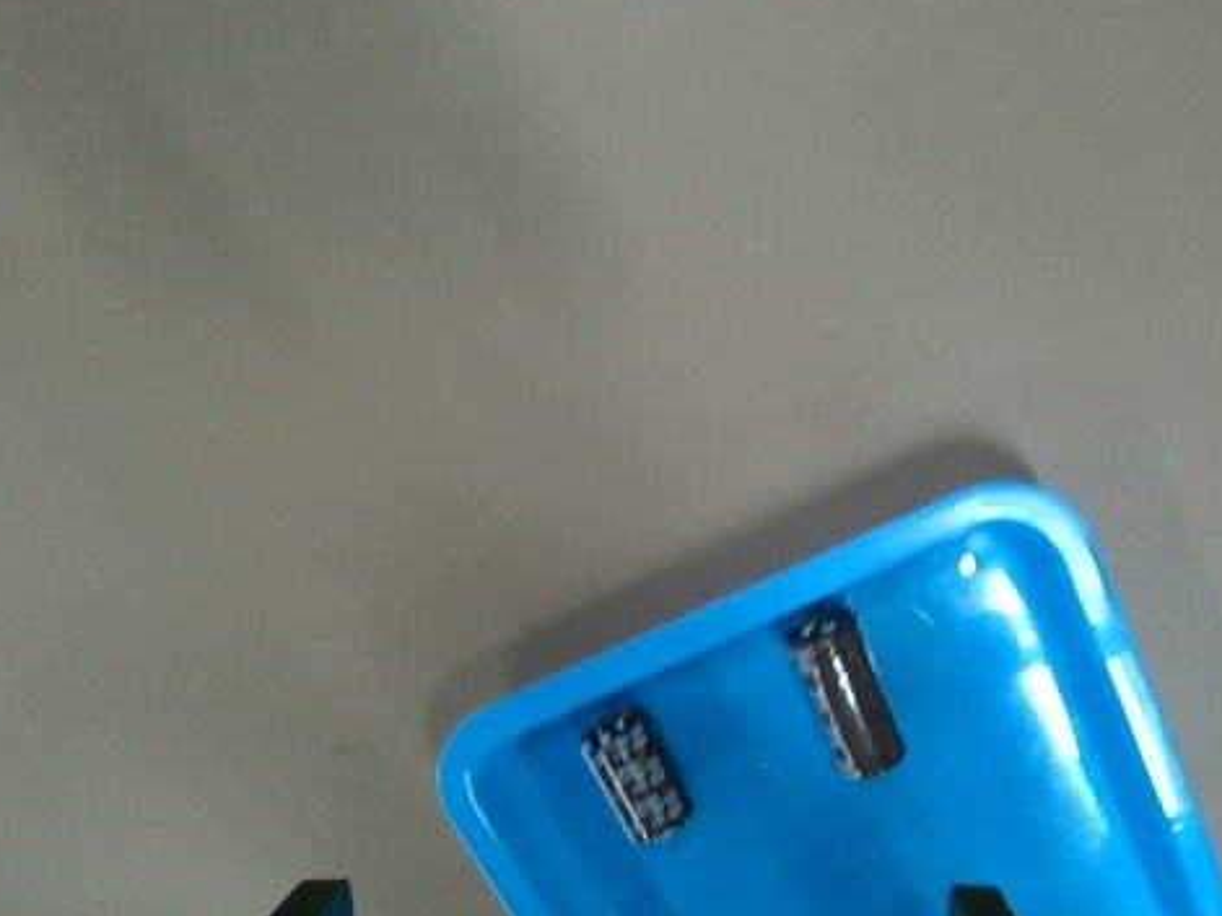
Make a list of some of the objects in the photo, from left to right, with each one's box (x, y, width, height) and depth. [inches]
- black battery: [581, 708, 112, 138], 15.1 in
- black battery: [786, 607, 119, 171], 14.6 in

